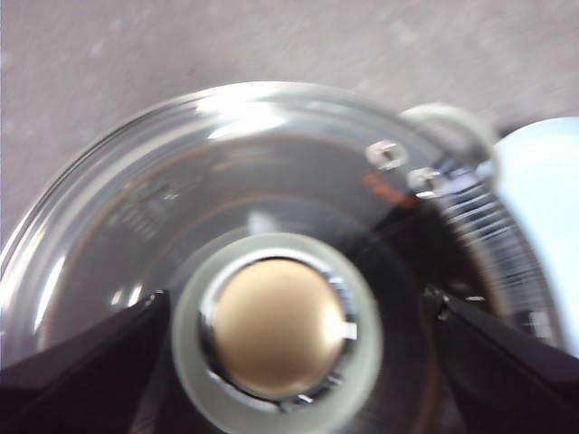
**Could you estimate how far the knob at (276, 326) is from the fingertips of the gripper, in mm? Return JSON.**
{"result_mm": 12}

